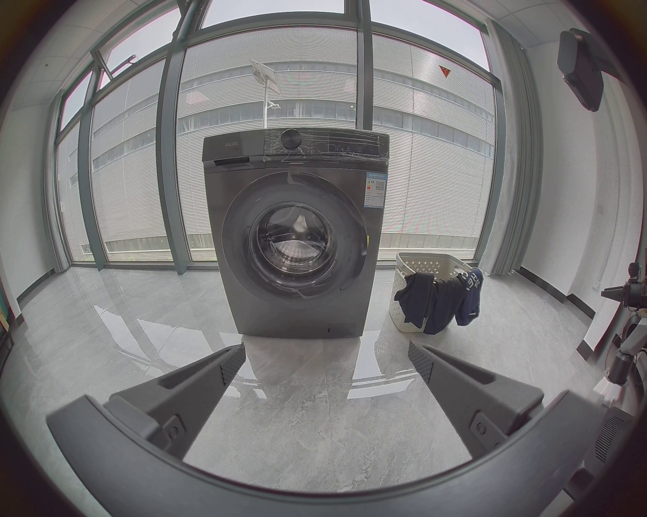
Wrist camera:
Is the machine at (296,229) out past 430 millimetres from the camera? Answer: Yes
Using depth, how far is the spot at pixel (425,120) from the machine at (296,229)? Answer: 142.8 centimetres
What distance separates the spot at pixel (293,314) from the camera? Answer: 69.5 centimetres
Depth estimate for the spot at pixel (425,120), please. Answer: 104.3 centimetres
